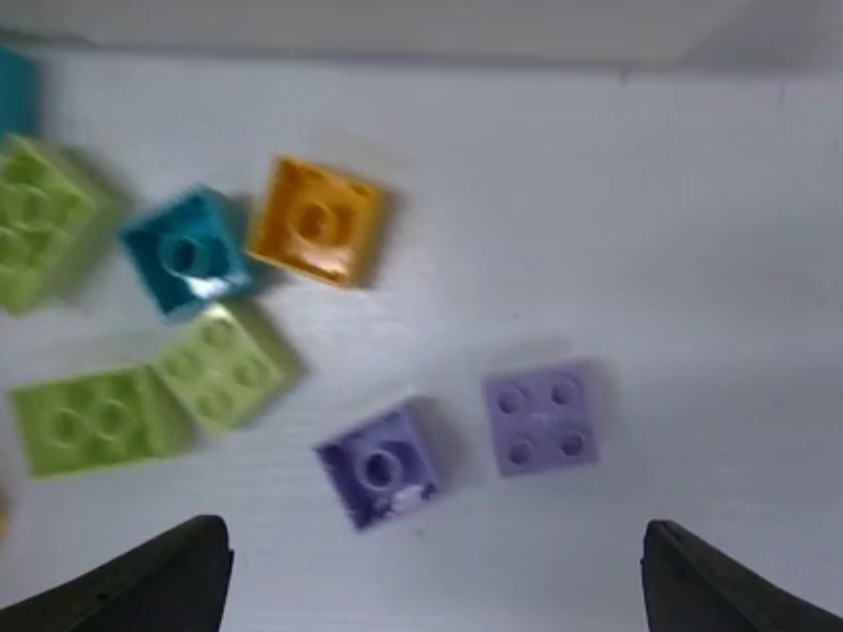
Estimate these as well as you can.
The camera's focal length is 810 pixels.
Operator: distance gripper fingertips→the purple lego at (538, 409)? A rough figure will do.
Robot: 0.10 m
